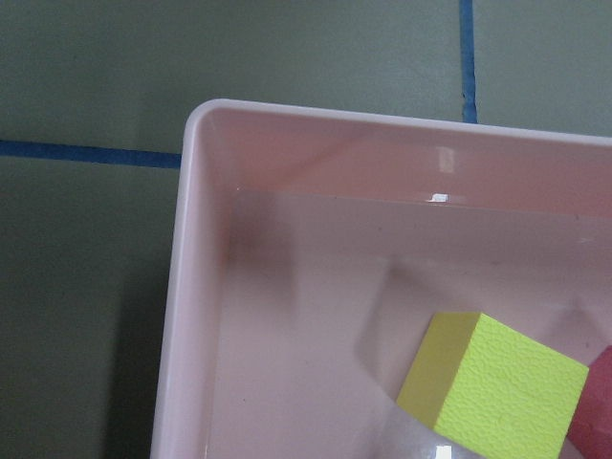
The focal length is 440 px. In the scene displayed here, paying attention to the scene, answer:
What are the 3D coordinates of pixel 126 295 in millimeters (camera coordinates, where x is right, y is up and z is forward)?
(-107, -38, 265)

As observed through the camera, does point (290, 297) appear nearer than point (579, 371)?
No

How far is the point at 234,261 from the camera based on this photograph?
27.3 cm

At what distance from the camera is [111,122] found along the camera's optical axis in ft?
0.926

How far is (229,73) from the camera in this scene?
295 millimetres

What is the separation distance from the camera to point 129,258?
269mm

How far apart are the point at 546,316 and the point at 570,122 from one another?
0.460ft

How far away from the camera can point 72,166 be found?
0.275 meters

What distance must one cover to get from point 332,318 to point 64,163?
7.54 inches

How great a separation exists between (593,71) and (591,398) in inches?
9.07

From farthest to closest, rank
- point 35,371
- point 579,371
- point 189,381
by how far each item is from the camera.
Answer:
point 35,371 → point 579,371 → point 189,381

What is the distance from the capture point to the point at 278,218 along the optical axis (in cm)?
27.9

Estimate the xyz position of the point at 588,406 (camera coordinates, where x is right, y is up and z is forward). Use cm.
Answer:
(16.4, -10.2, 25.7)

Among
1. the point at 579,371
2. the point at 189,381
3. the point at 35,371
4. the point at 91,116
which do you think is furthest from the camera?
the point at 91,116

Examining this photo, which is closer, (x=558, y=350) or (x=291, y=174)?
(x=291, y=174)

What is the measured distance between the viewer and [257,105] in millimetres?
187

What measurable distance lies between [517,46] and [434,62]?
0.220 ft

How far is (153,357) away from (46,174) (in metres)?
0.130

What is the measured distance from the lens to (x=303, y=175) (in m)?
0.255

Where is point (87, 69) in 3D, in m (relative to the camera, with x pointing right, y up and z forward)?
(-0.142, 0.105, 0.287)

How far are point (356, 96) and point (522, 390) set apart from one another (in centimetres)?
20.2

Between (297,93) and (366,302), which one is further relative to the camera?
(297,93)

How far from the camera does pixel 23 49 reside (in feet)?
0.937
